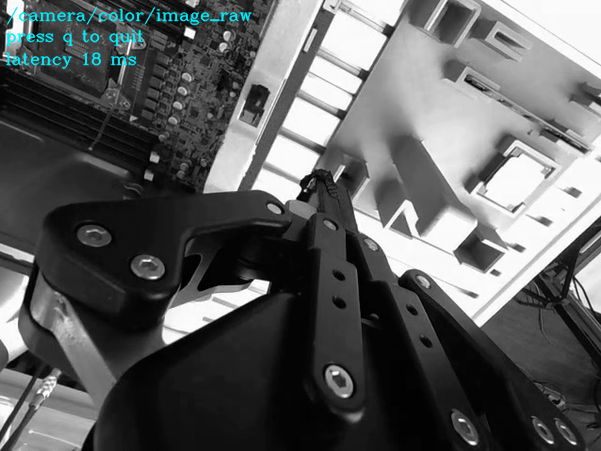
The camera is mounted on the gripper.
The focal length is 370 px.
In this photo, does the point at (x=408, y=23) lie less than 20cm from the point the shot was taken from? No
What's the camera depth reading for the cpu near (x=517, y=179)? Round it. 35cm or so.
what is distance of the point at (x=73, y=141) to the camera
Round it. I'd estimate 35cm.
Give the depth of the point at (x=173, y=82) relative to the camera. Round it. Roughly 32cm from the viewpoint.
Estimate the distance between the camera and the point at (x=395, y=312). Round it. It's about 9cm away.
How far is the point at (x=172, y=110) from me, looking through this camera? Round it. Roughly 33cm from the viewpoint.
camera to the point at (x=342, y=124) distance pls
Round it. Somewhere near 35cm.
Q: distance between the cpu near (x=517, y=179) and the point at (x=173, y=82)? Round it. It's about 33cm.
